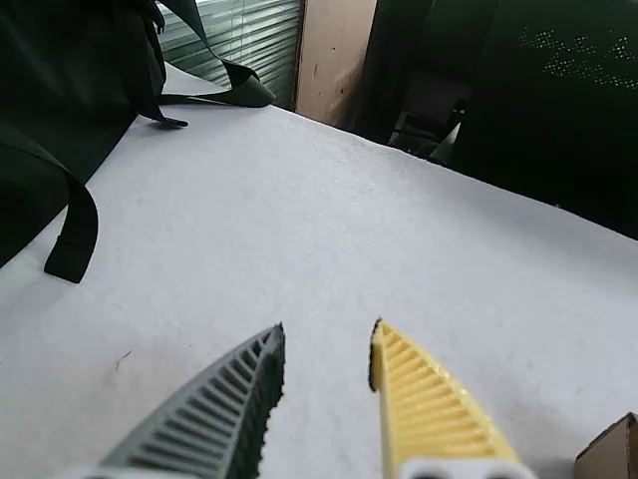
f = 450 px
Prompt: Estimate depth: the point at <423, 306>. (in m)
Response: 0.321 m

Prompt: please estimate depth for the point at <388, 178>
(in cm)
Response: 44.2 cm

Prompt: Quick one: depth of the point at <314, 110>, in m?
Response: 1.127 m

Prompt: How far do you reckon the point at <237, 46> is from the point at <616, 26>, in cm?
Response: 58.5 cm

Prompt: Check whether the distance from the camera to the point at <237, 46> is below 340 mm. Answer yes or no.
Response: no

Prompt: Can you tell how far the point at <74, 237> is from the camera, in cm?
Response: 30.5 cm

